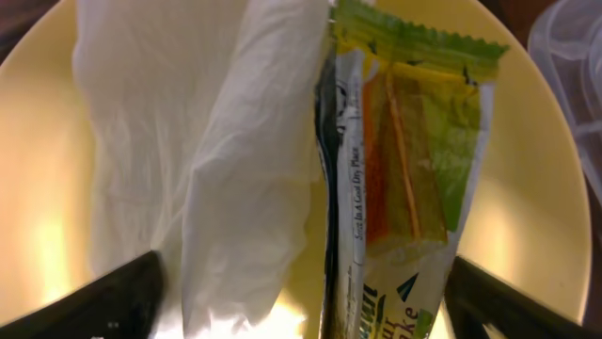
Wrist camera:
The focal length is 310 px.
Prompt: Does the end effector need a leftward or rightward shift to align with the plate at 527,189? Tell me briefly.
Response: The answer is right.

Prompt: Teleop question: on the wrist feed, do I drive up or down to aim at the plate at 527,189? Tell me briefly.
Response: Up, in the camera frame.

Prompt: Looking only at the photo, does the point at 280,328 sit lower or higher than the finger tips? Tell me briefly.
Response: In the photo, the point at 280,328 appears lower than the finger tips.

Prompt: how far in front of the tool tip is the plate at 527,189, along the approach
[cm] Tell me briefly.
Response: About 2 cm, forward only.

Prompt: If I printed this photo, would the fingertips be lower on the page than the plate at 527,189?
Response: Yes.

